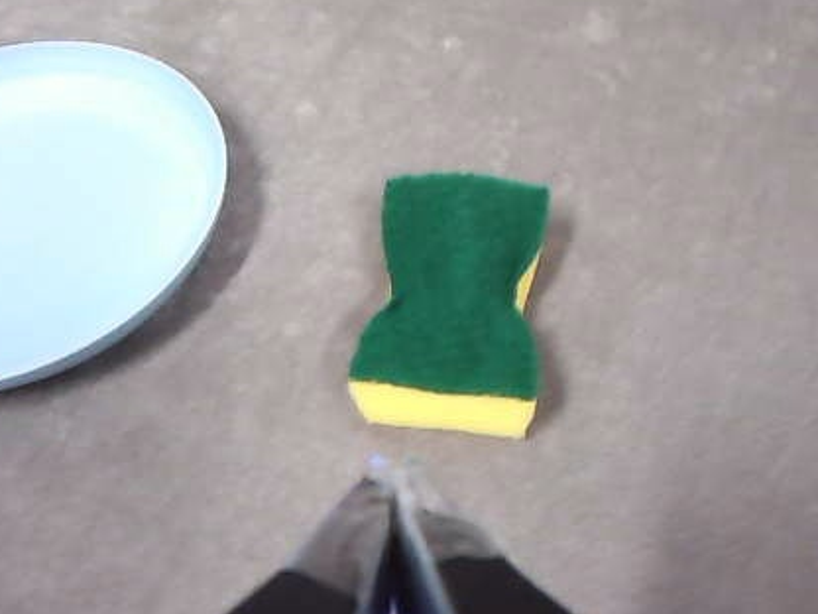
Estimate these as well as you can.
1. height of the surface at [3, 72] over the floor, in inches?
0.8 inches
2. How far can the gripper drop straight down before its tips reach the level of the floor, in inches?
6.9 inches
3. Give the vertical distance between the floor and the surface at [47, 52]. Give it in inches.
1.0 inches
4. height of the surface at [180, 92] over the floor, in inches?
0.9 inches
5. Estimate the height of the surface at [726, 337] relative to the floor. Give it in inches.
0.0 inches
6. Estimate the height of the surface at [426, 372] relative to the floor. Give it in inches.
1.2 inches
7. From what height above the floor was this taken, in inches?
11.8 inches
